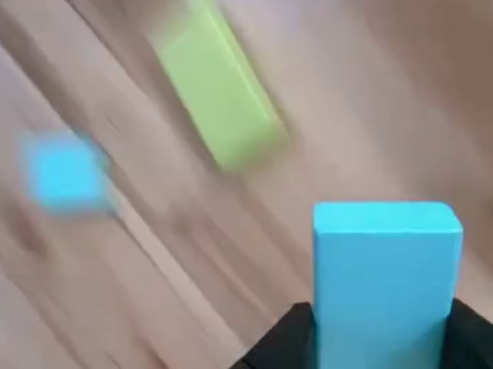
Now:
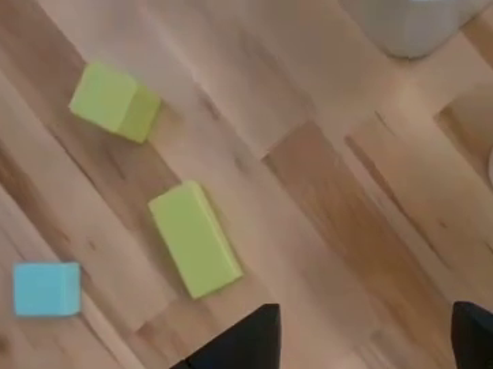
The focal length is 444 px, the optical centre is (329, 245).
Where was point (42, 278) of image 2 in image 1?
[53, 158]
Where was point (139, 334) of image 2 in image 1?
[170, 223]
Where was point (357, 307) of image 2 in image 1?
[456, 164]
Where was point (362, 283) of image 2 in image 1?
[464, 126]
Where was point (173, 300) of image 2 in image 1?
[203, 176]
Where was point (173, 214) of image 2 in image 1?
[182, 49]
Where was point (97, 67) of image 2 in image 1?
out of view
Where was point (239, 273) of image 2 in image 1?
[275, 124]
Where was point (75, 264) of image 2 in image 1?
[89, 140]
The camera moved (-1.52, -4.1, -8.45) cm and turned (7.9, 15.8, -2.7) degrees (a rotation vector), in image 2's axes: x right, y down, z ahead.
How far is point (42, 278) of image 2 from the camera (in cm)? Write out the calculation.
Same point in image 1: (53, 158)
Lens distortion: small
With the camera's turn undone = (53, 158) rotated by (-7.9, -15.8, 2.7) degrees = (-144, 188)
Parallax in x = -144 − 42 = -186 px
Pixels from centre = -144 − 329 = -473 px
Depth = (focal length × move right − pixels from centre × move ahead) / parallax = (444 × (-1.52) − (-473) × (-8.45)) / (-186) = (-674.88 − 3996.85) / (-186) = -4671.73 / (-186) = 25.1 cm
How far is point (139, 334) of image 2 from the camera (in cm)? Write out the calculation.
Same point in image 1: (170, 223)
Lens distortion: small
With the camera's turn undone = (170, 223) rotated by (-7.9, -15.8, 2.7) degrees = (12, 274)
Parallax in x = 12 − 139 = -127 px
Pixels from centre = 12 − 329 = -317 px
Depth = (focal length × move right − pixels from centre × move ahead) / parallax = (444 × (-1.52) − (-317) × (-8.45)) / (-127) = (-674.88 − 2678.65) / (-127) = -3353.53 / (-127) = 26.4 cm
